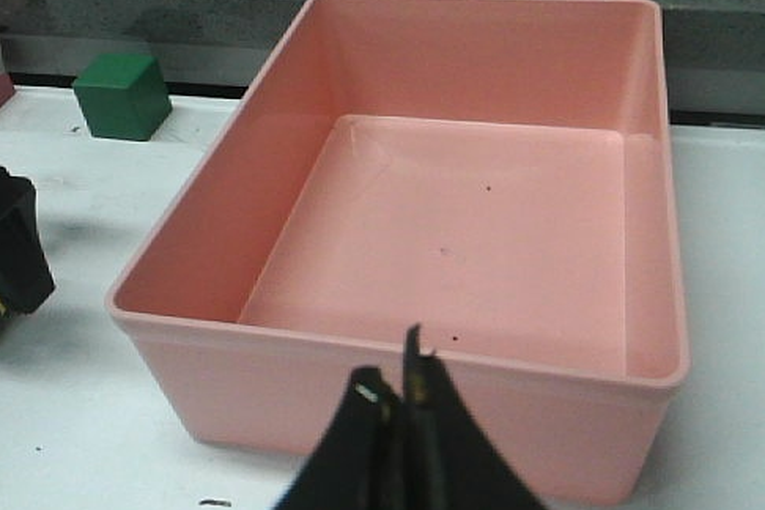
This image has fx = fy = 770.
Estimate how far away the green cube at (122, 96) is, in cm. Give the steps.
Physical size ~ 6.8 cm
Opposite edges: (76, 96), (167, 96)
Size in pixels = 167 - 76 = 91 px
Depth = focal length * physical size / size in pixels = 770 * 6.8 / 91 = 57.5 cm
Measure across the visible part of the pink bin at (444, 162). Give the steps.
Physical size ~ 23.8 cm
Opposite edges: (148, 240), (677, 252)
Size in pixels = sqrt((677 - 148)**2 + (252 - 240)**2) = 529 px
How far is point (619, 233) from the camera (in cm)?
49.0
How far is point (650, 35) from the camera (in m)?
0.495
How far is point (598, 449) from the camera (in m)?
0.319
